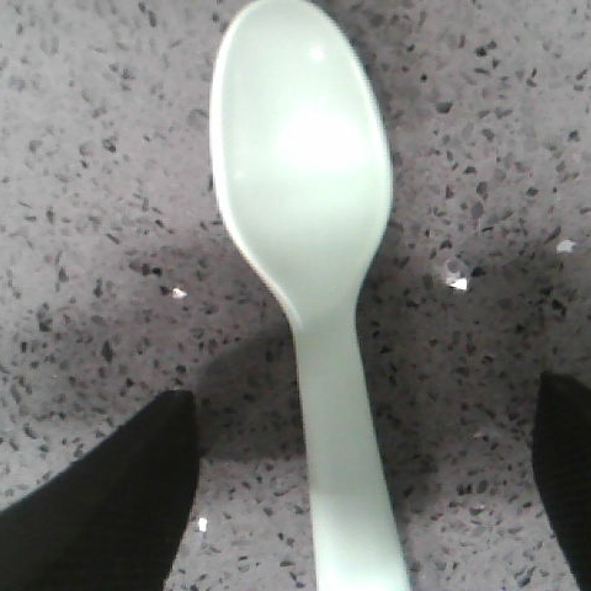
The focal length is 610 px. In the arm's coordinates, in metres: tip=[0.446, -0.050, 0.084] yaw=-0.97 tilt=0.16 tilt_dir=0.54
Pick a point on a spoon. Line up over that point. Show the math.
Spoon: at (298, 144)
Going straight down, the gripper lands at: (360, 407)
Gap right in the image ≈ -0.012 m
Gap up in the image ≈ 0.053 m
Image right, in the arm's axes = (cos(yaw), sin(yaw)) = (cos(-0.97), sin(-0.97)) = (0.565, -0.825)
Image up, in the arm's axes = (-sin(yaw), cos(yaw)) = (0.825, 0.565)
Move = gap right × image right + gap up × image up = -0.012 × (0.565, -0.825) + 0.053 × (0.825, 0.565) = (0.037, 0.040) m
Target = tip + move = (0.446, -0.050) + (0.037, 0.040) = (0.483, -0.010) m
Length of the move = √(0.037² + 0.040²) = 0.054 m
Lined up before the move (within 0.02 m)? 0.054 ≥ 0.02, so no
